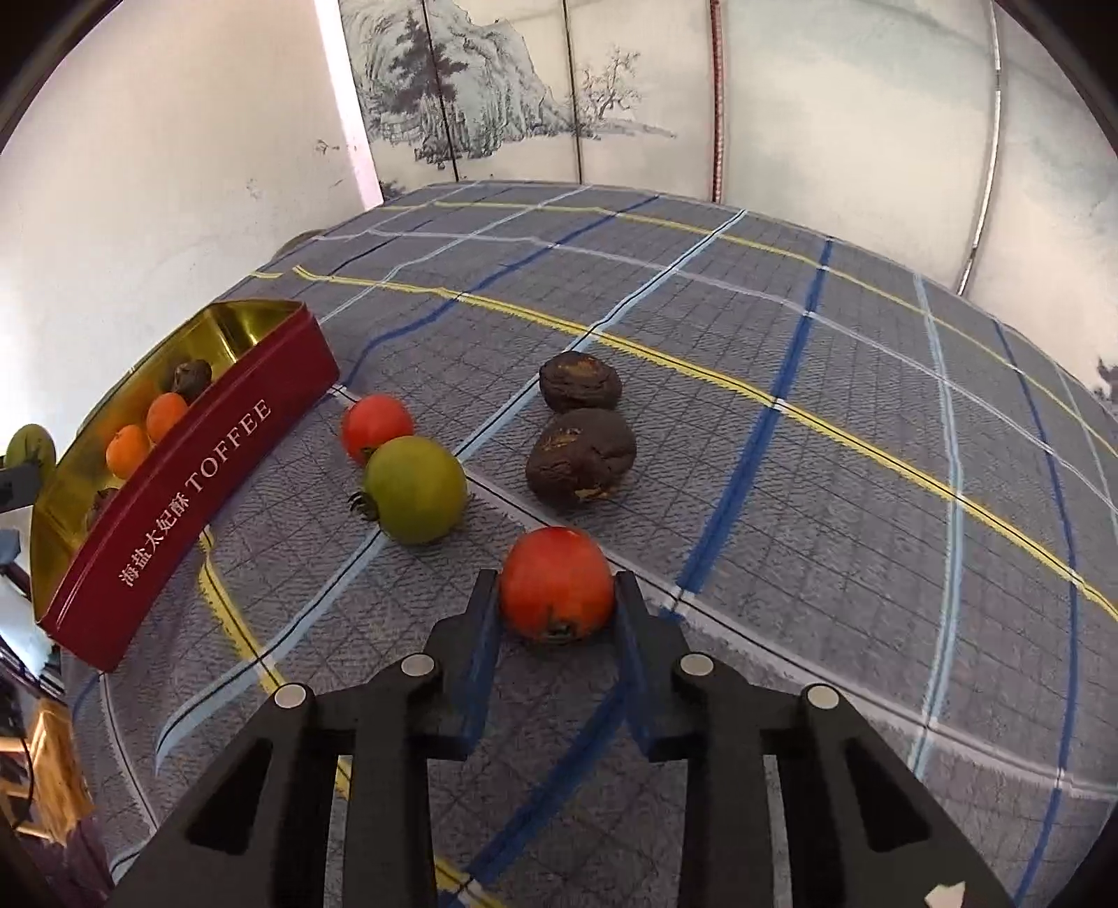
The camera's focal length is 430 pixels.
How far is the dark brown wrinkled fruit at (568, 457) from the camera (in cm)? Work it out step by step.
True span ≈ 3.6 cm
Edges: (529, 457), (634, 457)
Span in pixels = 634 - 529 = 105 px
Depth = focal length * true span / span in pixels = 430 * 3.6 / 105 = 14.7 cm
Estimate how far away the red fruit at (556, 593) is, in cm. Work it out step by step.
True span ≈ 3.1 cm
Edges: (554, 527), (558, 641)
Span in pixels = sqrt((558 - 554)^2 + (641 - 527)^2) = 114 px
Depth = focal length * true span / span in pixels = 430 * 3.1 / 114 = 11.7 cm
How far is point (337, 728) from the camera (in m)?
0.061
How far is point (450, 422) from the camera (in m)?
0.191
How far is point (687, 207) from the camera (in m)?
0.392
